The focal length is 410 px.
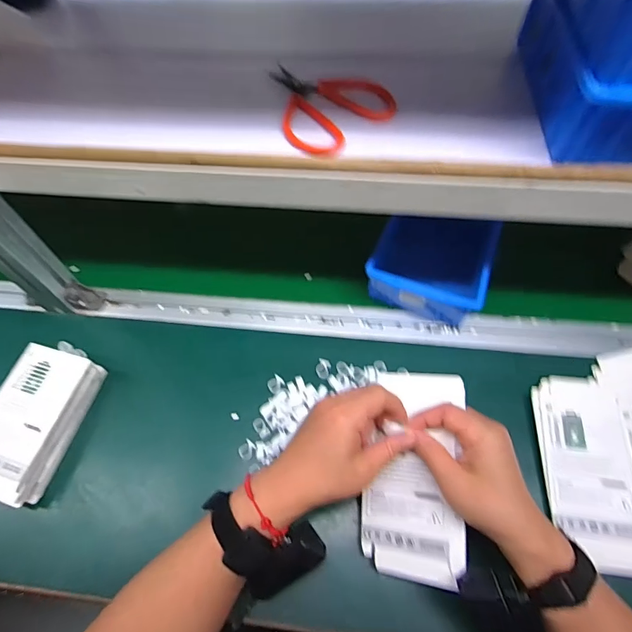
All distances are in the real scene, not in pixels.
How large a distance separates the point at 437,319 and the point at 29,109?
1.775 feet

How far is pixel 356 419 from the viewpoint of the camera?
1.060 ft

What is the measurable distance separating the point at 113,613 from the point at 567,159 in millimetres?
500

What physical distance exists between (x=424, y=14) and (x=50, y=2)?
0.450 meters

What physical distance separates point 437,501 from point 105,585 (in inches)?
12.94

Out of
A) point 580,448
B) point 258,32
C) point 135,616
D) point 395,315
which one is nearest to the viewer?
point 135,616

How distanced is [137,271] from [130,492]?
33.2 cm

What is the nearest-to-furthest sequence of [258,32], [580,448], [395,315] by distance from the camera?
[580,448] < [395,315] < [258,32]

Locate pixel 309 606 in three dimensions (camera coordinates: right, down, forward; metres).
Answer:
(-0.006, 0.269, 0.378)

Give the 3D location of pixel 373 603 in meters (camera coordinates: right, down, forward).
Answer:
(0.052, 0.261, 0.374)

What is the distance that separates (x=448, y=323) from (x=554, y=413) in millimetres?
146

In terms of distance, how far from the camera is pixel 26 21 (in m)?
0.437

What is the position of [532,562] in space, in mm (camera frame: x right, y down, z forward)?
(161, 184, 312)

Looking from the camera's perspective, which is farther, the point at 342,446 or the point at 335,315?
the point at 335,315

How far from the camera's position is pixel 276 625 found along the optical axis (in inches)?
14.57

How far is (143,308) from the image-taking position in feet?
1.758

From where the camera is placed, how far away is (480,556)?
0.338m

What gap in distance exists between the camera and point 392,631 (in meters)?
0.362

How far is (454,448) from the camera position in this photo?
360mm

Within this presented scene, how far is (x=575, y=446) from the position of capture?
430mm

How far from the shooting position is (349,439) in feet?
1.049

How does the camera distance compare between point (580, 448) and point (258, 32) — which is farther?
point (258, 32)
